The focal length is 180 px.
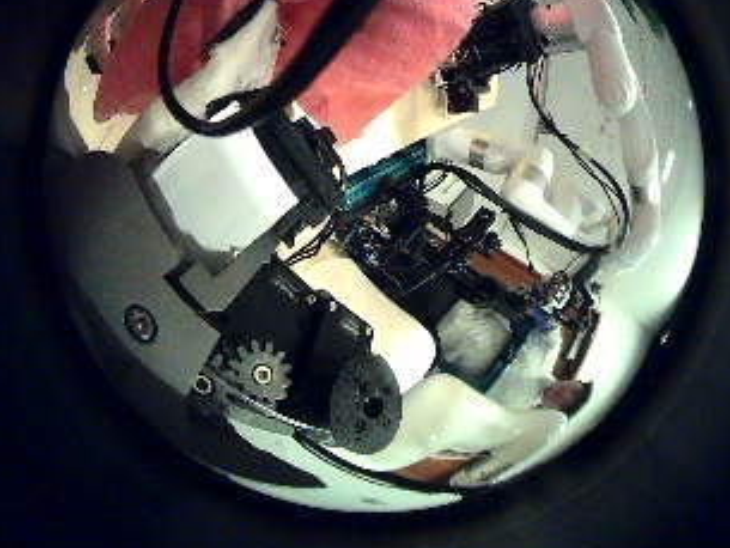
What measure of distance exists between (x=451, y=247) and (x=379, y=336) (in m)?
0.192

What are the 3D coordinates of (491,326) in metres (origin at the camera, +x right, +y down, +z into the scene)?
(0.405, 0.222, 0.568)

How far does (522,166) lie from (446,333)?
0.539 meters

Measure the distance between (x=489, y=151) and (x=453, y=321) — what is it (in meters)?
0.529

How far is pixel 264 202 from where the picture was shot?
236 mm

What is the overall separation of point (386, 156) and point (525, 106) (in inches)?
40.02

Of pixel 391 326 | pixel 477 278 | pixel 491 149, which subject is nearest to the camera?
pixel 391 326

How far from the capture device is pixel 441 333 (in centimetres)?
61.9

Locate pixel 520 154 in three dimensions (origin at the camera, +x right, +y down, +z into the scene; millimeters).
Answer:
(342, -207, 247)

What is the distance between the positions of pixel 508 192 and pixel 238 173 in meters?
0.456

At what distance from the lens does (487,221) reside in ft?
0.906

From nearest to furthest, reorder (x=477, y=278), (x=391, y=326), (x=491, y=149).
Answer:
(x=391, y=326), (x=491, y=149), (x=477, y=278)

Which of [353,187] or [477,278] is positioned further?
[477,278]

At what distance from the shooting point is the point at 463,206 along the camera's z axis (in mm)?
1213

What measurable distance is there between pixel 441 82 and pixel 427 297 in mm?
662

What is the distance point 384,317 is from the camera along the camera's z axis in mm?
192

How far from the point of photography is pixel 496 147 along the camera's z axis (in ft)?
0.896

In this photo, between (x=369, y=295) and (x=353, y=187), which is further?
(x=353, y=187)

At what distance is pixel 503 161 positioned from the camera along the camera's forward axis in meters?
0.279

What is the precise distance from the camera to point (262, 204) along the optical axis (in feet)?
0.779

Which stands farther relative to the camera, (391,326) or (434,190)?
(434,190)

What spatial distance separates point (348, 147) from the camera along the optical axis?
237mm

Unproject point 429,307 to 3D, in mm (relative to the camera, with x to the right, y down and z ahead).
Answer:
(222, 131, 670)
